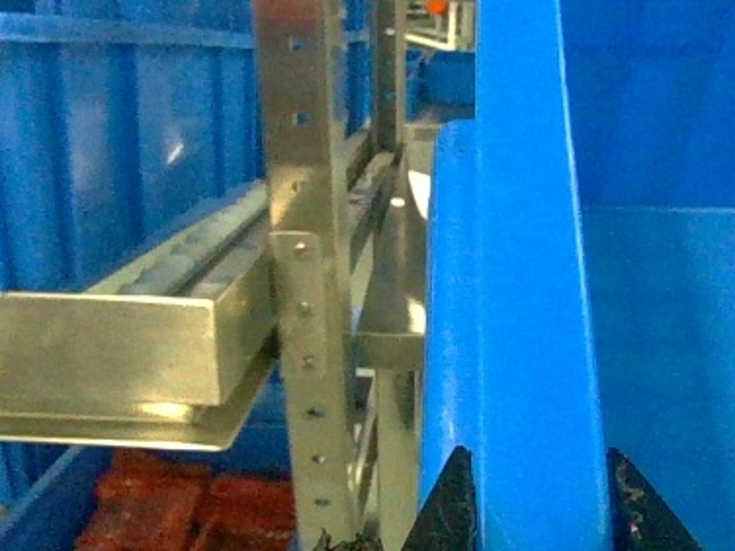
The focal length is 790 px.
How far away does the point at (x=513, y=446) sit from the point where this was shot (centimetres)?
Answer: about 8.7 cm
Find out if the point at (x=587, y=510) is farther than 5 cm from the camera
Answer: yes
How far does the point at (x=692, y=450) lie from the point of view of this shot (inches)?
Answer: about 9.8 in
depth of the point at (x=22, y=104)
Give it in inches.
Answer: about 18.9 in
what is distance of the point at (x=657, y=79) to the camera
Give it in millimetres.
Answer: about 250 mm
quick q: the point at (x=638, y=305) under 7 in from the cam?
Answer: no
